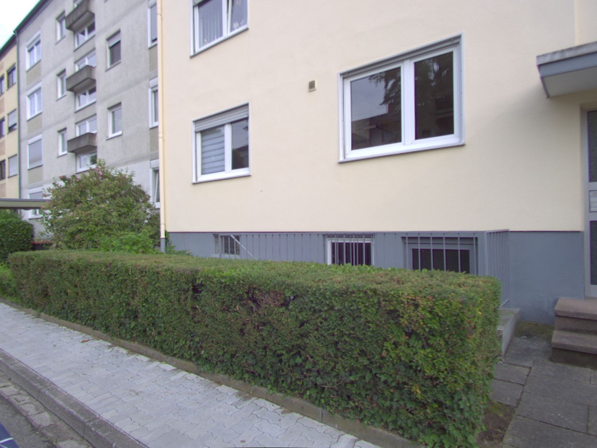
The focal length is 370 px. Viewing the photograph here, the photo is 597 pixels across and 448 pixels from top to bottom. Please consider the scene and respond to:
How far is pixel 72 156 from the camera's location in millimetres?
16581

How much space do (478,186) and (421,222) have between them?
2.70ft

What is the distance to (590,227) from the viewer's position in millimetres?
4195

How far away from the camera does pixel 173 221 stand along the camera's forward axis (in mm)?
8575

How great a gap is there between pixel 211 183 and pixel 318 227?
284 cm

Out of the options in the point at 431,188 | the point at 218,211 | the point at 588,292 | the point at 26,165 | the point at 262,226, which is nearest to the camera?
the point at 588,292

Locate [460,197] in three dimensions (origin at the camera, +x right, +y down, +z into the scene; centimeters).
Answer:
(204, -33, 487)

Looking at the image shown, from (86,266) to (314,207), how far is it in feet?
11.4

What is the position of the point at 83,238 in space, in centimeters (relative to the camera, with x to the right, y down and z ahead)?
(-493, 32, 818)

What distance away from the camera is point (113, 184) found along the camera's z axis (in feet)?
28.5

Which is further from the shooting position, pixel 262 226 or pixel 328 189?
pixel 262 226

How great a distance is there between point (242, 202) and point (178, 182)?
85.4 inches

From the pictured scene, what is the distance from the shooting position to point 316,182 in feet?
20.2

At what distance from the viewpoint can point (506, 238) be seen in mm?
4242

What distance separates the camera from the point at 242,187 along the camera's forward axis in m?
7.16

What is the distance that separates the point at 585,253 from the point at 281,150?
4408mm

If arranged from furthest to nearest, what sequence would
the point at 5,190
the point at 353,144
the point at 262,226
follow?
the point at 5,190 → the point at 262,226 → the point at 353,144

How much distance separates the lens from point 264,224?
6.82 m

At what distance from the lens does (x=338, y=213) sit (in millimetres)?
5899

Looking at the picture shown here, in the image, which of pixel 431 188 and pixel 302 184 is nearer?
pixel 431 188

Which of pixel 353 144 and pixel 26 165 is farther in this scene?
pixel 26 165

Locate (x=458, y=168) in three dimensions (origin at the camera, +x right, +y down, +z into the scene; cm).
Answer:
(202, -68, 489)

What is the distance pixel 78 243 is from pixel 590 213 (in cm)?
913
